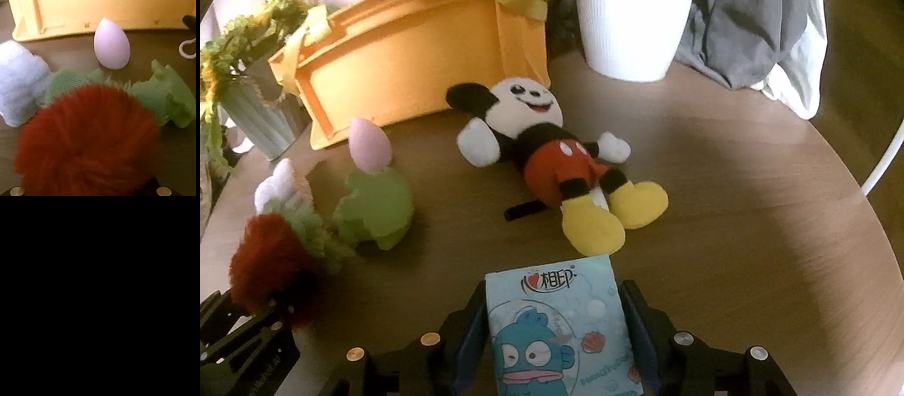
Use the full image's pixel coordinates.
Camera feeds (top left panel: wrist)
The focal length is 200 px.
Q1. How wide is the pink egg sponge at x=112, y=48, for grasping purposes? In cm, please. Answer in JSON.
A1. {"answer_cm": 3.7}

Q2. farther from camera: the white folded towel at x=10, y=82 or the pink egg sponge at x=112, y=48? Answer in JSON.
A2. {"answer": "pink egg sponge"}

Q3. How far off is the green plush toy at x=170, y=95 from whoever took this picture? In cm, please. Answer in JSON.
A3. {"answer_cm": 13.3}

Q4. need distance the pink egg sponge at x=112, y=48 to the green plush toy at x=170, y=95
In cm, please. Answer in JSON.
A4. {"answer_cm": 8.5}

